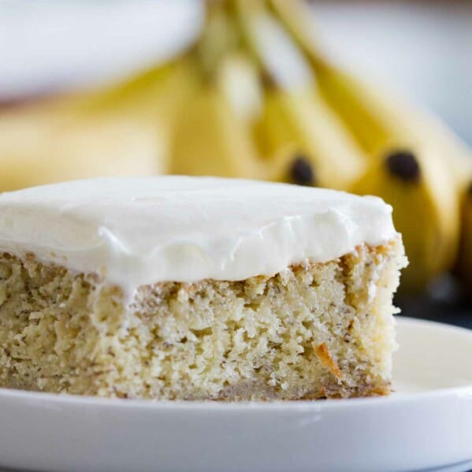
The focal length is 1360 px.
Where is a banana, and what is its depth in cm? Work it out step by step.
Pixel: (397, 188)
Edge pixels: (332, 68), (449, 267)
Apparent span = sqrt((449 - 332)**2 + (267 - 68)**2) = 231 px
Actual span ~ 9.5 cm
Depth = focal length * actual span / apparent span = 1360 * 9.5 / 231 = 55.9 cm
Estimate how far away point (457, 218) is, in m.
0.567
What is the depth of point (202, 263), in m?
0.374
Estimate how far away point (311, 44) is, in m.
0.639
